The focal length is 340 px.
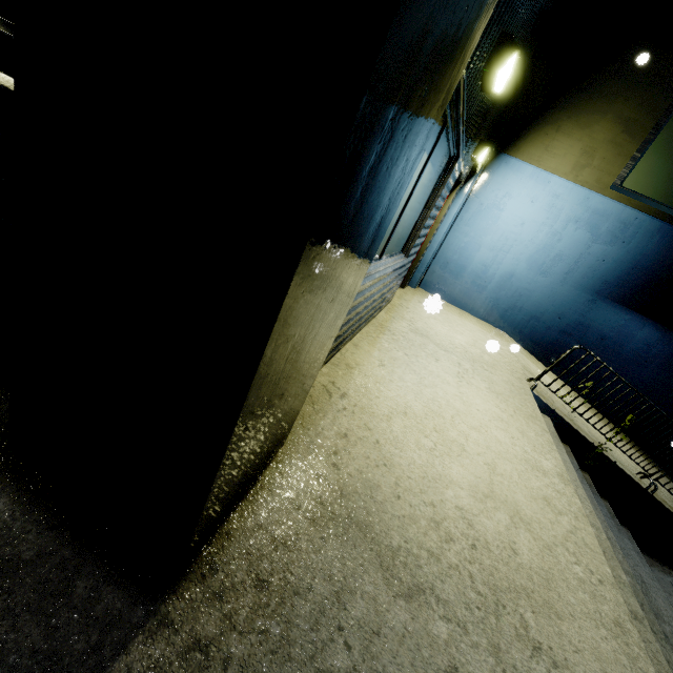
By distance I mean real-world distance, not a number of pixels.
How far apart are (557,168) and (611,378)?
504 cm

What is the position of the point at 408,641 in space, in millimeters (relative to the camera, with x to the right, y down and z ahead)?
(329, 1395, 1536)

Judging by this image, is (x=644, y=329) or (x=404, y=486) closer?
(x=404, y=486)

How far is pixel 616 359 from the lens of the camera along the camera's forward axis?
7.95 meters

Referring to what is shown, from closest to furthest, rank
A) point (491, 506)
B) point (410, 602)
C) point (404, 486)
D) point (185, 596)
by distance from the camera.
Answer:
point (185, 596)
point (410, 602)
point (404, 486)
point (491, 506)

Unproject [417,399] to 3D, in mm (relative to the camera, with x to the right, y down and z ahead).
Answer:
(867, 666, 3580)

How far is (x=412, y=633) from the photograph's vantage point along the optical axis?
1573 mm

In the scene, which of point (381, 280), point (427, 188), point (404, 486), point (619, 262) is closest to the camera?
point (404, 486)

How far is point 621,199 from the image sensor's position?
7121 millimetres

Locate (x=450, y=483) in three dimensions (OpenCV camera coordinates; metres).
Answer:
(0.89, 1.14, 2.62)

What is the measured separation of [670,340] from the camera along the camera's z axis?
7.50m

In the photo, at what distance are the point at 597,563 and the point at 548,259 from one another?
23.1 ft

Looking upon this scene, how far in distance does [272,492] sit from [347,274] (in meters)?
1.32

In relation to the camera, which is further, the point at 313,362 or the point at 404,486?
the point at 404,486

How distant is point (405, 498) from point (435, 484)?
0.38 meters

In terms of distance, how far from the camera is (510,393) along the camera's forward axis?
4.89 meters

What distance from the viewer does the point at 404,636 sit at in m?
1.55

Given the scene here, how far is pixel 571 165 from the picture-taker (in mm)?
7246

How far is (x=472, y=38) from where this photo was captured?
122 centimetres

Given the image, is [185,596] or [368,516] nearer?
[185,596]

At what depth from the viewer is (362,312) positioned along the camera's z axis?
3848mm

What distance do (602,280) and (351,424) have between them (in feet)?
25.9

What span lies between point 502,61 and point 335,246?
2.97 metres
